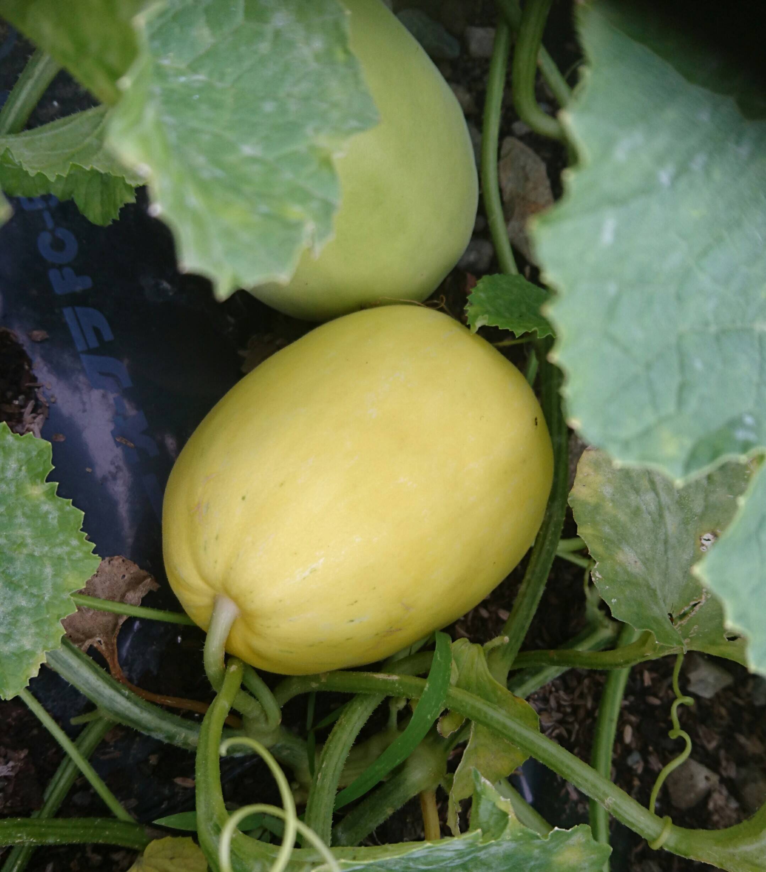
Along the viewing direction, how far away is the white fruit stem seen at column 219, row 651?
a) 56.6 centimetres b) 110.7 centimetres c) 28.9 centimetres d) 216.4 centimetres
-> a)
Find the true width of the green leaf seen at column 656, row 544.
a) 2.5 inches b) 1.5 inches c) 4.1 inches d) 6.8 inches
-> c)
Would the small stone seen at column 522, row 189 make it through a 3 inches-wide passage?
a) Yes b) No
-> a)
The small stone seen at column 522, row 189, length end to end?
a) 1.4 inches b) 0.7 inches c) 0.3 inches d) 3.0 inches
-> d)
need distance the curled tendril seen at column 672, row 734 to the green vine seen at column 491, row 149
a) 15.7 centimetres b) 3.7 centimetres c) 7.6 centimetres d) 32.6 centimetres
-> d)
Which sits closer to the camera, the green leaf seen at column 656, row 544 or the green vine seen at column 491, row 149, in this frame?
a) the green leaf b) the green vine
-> a)
